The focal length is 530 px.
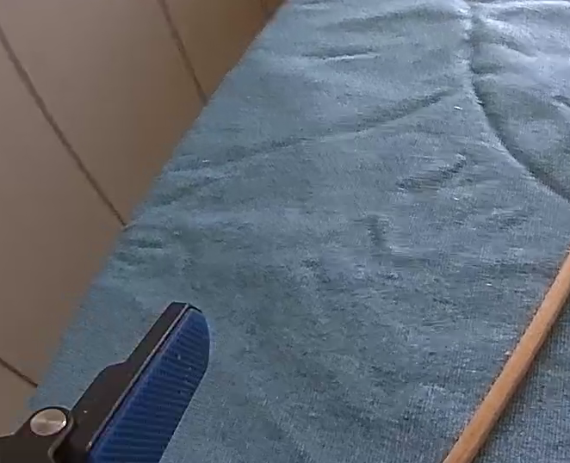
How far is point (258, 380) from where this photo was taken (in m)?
0.194

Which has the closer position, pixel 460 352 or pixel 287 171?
pixel 460 352

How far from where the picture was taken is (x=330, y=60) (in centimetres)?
30.3

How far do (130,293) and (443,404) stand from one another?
0.472 feet

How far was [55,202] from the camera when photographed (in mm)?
931

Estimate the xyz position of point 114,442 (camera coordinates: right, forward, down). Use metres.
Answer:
(-0.030, 0.082, 0.036)

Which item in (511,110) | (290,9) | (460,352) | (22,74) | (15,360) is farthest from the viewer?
(15,360)

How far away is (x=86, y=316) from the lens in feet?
0.776

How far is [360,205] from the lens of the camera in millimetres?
231

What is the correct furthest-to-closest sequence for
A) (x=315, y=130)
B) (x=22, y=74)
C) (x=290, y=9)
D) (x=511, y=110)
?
(x=22, y=74), (x=290, y=9), (x=315, y=130), (x=511, y=110)

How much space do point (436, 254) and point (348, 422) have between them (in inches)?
2.98

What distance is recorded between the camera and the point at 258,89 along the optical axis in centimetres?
30.3

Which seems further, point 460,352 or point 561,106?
point 561,106

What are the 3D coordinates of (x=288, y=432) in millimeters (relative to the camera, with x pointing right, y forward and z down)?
(-2, 179, 71)

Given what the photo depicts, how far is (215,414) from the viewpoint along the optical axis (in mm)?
191

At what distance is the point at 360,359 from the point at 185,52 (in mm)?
1135

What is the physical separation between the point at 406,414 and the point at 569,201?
11.2 cm

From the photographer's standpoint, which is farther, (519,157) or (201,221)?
(201,221)

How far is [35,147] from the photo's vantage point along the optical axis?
86.4cm

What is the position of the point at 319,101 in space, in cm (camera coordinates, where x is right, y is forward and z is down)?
(1.8, 28.2, -7.0)

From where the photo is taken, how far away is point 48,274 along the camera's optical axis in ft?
3.063

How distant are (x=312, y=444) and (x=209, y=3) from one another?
1250mm
